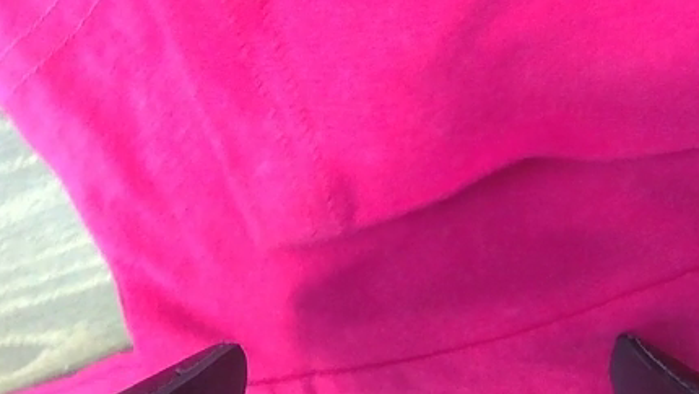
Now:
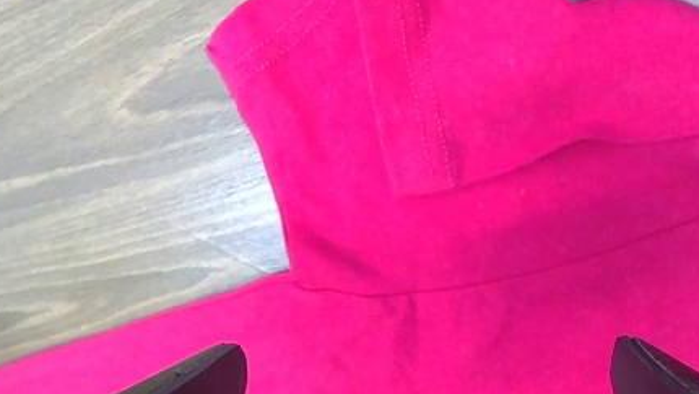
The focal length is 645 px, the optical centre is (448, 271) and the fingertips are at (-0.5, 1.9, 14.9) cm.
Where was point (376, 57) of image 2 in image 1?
[191, 46]
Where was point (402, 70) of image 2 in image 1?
[238, 63]
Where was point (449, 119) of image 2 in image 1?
[324, 133]
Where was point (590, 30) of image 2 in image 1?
out of view
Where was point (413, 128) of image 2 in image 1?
[271, 149]
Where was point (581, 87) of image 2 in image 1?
[519, 73]
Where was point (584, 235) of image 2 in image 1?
[543, 291]
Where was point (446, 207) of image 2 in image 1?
[338, 260]
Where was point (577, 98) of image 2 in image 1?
[516, 92]
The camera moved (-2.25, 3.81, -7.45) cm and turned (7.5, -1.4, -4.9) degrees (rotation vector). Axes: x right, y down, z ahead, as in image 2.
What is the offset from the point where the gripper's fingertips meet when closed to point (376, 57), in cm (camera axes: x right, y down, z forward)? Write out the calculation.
Same point in image 1: (191, 46)
Lens distortion: small
Corrected for the turn = (191, 46) rotated by (-7.5, 1.4, 4.9) degrees = (234, 119)
Shift in x = 234 − 376 = -142 px
Pixels from centre = 234 − 448 = -214 px
Depth = (focal length × move right − pixels from centre × move ahead) ÷ shift = (645 × (-2.25) − (-214) × (-7.45)) ÷ (-142) = (-1451.25 − 1594.3) ÷ (-142) = -3045.55 ÷ (-142) = 21.4 cm
Right of the camera = (x − centre x) × depth ÷ focal length = (376 − 448) × 21.4 ÷ 645 = -2.4 cm
Down from the camera = (y − centre y) × depth ÷ focal length = (57 − 271) × 21.4 ÷ 645 = -7.1 cm
Offset = (right, down, depth) − fingertips = (-2.4, -7.1, 21.4) − (-0.5, 1.9, 14.9) = (-1.9, -9.0, 6.5) cm
Between the fingers? no
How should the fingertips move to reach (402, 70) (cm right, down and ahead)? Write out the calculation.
Same point in image 1: (238, 63)
Lens distortion: small
Corrected for the turn = (238, 63) rotated by (-7.5, 1.4, 4.9) degrees = (276, 138)
Shift in x = 276 − 402 = -126 px
Pixels from centre = 276 − 448 = -172 px
Depth = (focal length × move right − pixels from centre × move ahead) ÷ shift = (645 × (-2.25) − (-172) × (-7.45)) ÷ (-126) = (-1451.25 − 1281.4) ÷ (-126) = -2732.65 ÷ (-126) = 21.7 cm
Right of the camera = (x − centre x) × depth ÷ focal length = (402 − 448) × 21.7 ÷ 645 = -1.5 cm
Down from the camera = (y − centre y) × depth ÷ focal length = (70 − 271) × 21.7 ÷ 645 = -6.8 cm
Offset = (right, down, depth) − fingertips = (-1.5, -6.8, 21.7) − (-0.5, 1.9, 14.9) = (-1.0, -8.7, 6.8) cm
Between the fingers? no
